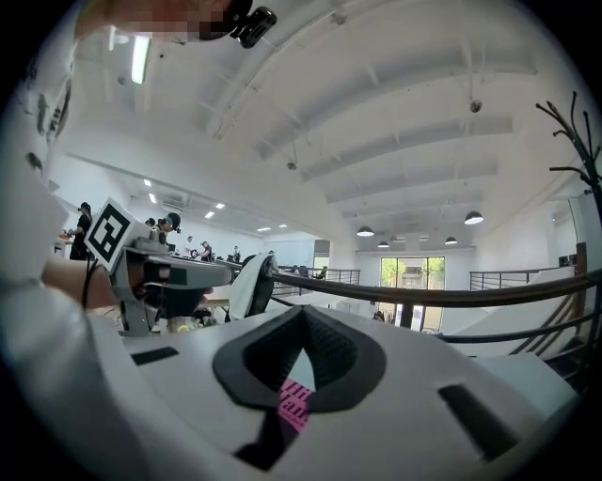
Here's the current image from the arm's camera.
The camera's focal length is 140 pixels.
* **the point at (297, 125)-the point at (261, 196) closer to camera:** the point at (297, 125)
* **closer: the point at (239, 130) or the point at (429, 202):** the point at (239, 130)
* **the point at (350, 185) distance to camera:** 4.64 meters
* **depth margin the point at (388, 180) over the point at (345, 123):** 1.60 meters
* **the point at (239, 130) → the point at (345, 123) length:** 2.33 meters
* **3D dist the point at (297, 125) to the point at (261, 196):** 2.02 meters
